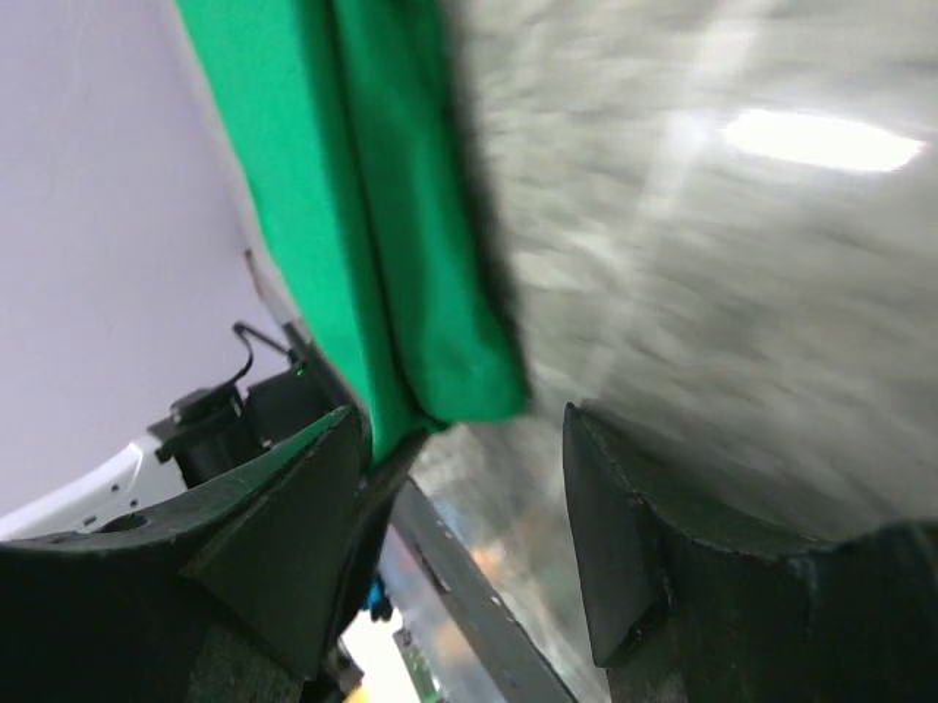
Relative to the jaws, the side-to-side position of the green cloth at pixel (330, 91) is 1.1 inches to the left.
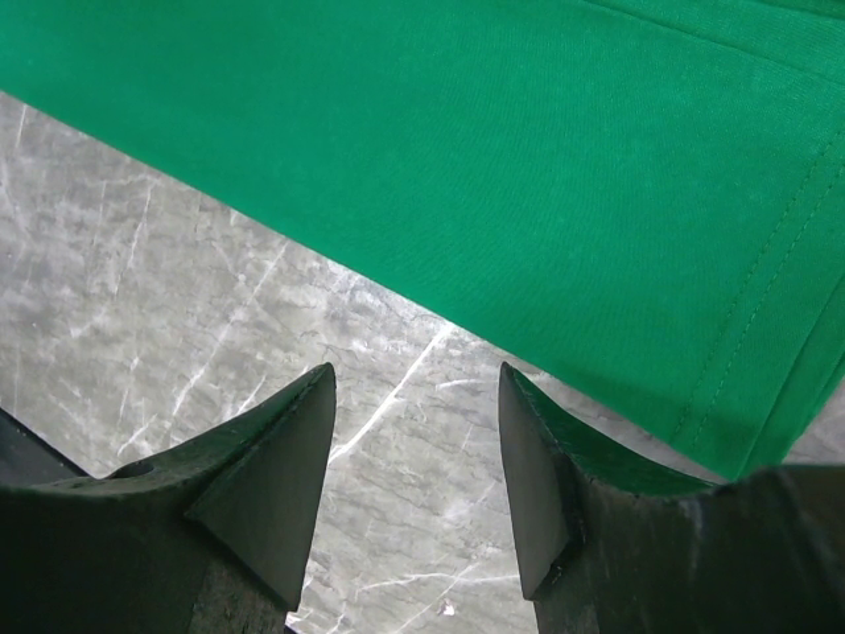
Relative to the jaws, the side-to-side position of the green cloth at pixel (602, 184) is 2.3 inches to the right.
